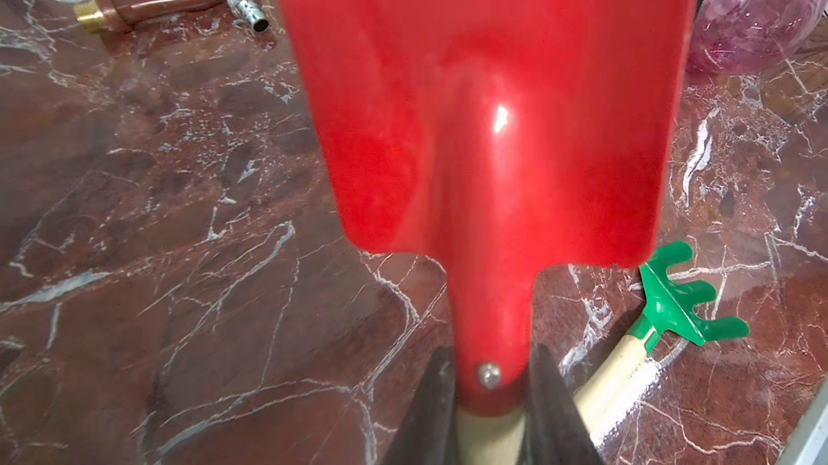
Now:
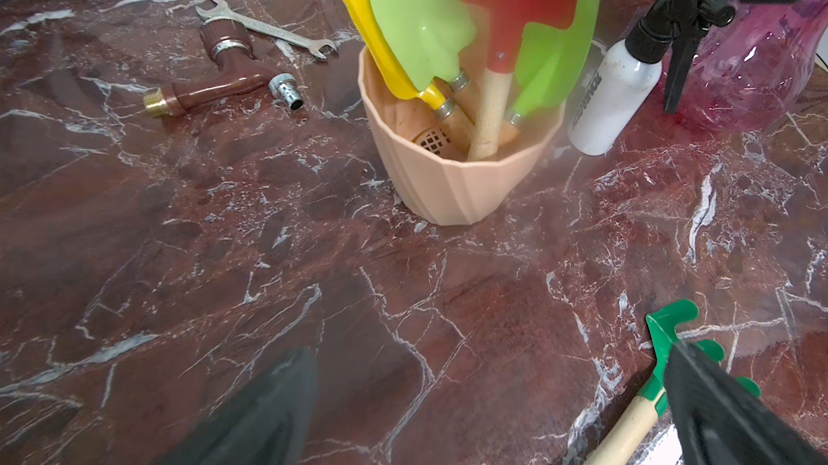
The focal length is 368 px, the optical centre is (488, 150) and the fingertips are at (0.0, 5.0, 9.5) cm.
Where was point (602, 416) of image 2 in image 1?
[590, 354]
